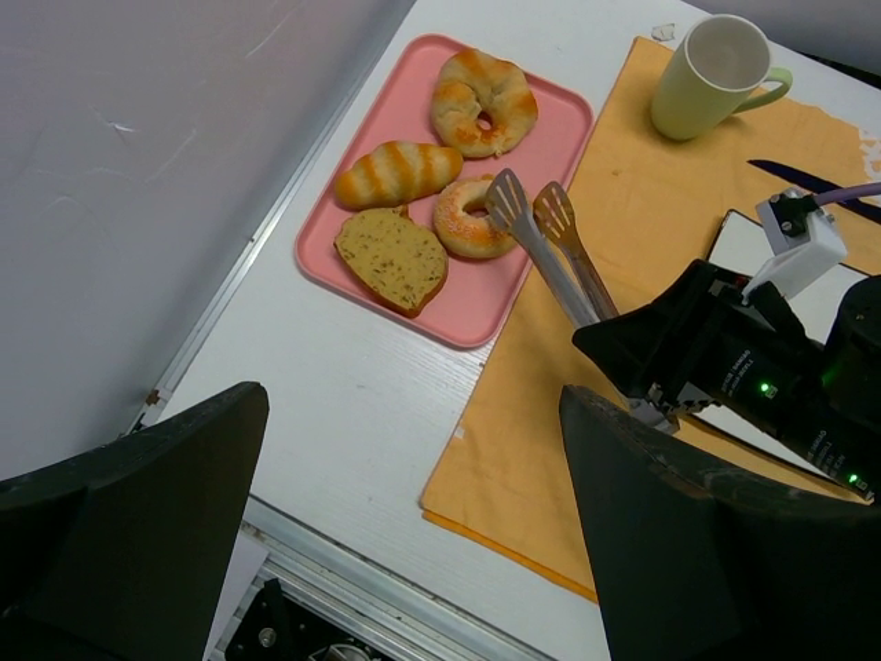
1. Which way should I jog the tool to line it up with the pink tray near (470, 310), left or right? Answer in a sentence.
The lateral correction needed for the pink tray near (470, 310) is to the right.
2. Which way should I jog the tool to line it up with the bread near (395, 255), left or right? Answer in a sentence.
The lateral correction needed for the bread near (395, 255) is to the left.
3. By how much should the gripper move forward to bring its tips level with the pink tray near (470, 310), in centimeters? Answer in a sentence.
In the gripper's forward direction, the gap from the tips to the pink tray near (470, 310) measures 27.8 cm.
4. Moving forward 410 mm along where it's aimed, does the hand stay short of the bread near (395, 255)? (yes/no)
No
